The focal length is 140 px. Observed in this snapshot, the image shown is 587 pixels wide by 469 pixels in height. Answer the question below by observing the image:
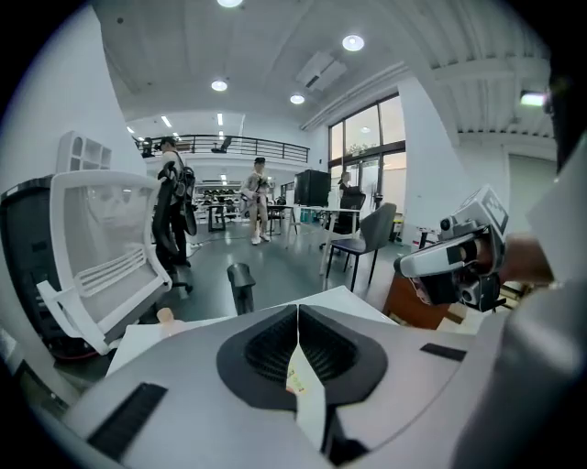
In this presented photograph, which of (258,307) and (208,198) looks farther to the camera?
(208,198)

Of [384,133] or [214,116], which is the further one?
[214,116]

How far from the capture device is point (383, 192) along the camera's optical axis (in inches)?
148.64

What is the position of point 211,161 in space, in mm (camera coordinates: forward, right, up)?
(4420, -3193, 2828)

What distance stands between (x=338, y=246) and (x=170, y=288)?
4.155 feet

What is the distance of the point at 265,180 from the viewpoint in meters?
2.194

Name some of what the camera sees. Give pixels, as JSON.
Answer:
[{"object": "faucet", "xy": [240, 285]}]

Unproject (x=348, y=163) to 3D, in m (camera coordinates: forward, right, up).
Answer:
(4.800, 2.017, 2.799)

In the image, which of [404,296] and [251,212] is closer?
[404,296]

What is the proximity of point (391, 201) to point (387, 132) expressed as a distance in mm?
2158

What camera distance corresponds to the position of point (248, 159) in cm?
493.9

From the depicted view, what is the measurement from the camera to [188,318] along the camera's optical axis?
780 mm

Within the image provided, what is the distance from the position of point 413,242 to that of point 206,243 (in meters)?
4.225

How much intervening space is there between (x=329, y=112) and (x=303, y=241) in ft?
17.586

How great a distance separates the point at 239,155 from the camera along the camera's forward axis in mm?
4749

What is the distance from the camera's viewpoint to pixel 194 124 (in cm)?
443.5

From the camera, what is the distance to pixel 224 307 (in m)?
0.969

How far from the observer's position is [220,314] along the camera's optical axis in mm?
887
